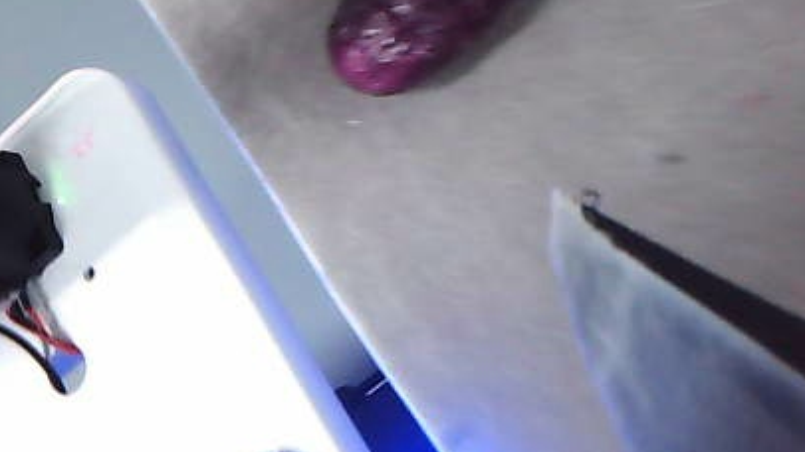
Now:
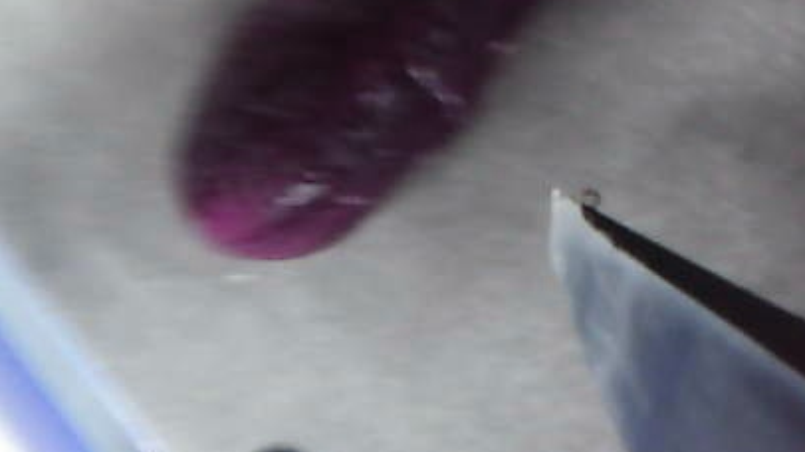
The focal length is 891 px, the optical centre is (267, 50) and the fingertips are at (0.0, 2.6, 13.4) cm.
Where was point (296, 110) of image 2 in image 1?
out of view
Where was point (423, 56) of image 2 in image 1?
out of view
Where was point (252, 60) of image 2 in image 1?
out of view
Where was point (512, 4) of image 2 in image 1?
out of view
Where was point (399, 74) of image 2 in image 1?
out of view
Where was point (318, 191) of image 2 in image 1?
[404, 47]
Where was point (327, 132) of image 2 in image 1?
[412, 12]
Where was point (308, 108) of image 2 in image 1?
out of view
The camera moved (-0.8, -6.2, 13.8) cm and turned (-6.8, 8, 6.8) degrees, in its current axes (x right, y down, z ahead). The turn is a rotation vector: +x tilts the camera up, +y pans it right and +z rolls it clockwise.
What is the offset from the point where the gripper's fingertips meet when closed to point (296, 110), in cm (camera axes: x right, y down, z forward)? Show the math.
Match in image 1: out of view, so can't triangulate
Depth ≈ 15.0 cm
Right of the camera = (x − centre x) × depth / focal length = (296 − 267) × 15.0 / 891 = 0.5 cm
Down from the camera = (y − centre y) × depth / focal length = (110 − 50) × 15.0 / 891 = 1.0 cm
Offset = (right, down, depth) − fingertips = (0.5, 1.0, 15.0) − (0.0, 2.6, 13.4) = (0.5, -1.6, 1.6) cm
Between the fingers? no
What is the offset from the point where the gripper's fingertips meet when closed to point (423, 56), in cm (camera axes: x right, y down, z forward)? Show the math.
Match in image 1: out of view, so can't triangulate
Depth ≈ 14.6 cm
Right of the camera = (x − centre x) × depth / focal length = (423 − 267) × 14.6 / 891 = 2.6 cm
Down from the camera = (y − centre y) × depth / focal length = (56 − 50) × 14.6 / 891 = 0.1 cm
Offset = (right, down, depth) − fingertips = (2.6, 0.1, 14.6) − (0.0, 2.6, 13.4) = (2.6, -2.5, 1.2) cm
Between the fingers? no
